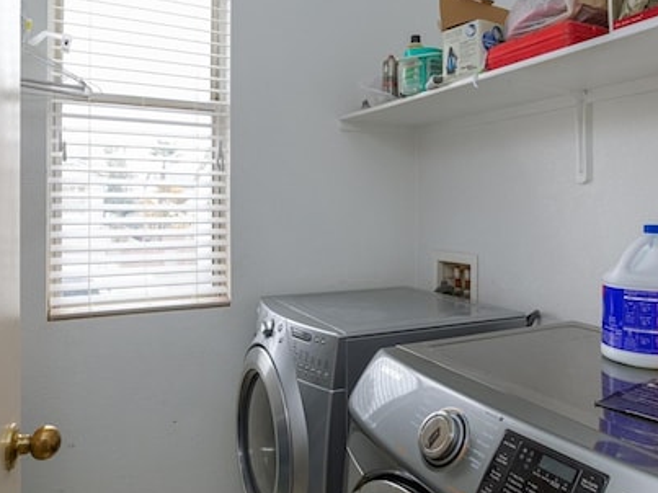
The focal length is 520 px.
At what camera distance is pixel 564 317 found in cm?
166

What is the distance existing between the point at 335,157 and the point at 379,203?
29 centimetres

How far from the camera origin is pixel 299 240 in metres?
2.17

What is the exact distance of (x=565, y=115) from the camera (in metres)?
1.62

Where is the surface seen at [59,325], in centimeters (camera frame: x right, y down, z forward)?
(-92, 27, 184)

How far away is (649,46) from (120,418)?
78.6 inches

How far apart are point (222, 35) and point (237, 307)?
1084 mm

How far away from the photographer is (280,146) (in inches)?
83.3

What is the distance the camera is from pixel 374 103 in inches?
81.5

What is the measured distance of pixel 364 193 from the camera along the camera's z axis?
2.29m

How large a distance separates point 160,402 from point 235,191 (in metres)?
0.83

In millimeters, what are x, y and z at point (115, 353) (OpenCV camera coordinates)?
(-760, 376, 1913)

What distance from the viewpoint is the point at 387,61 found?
6.54ft

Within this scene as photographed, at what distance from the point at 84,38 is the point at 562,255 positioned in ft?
5.94

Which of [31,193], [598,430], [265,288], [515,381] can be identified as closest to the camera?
[598,430]

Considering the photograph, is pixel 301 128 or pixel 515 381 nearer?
pixel 515 381

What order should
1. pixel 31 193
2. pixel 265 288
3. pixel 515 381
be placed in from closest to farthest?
pixel 515 381, pixel 31 193, pixel 265 288

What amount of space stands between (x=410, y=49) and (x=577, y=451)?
146cm

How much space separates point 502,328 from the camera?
1621 millimetres

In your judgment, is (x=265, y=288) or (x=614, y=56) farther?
(x=265, y=288)

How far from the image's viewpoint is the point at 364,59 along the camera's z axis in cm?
226

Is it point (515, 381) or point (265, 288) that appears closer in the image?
point (515, 381)

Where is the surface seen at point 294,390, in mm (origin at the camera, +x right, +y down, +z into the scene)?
(-98, 419, 1559)
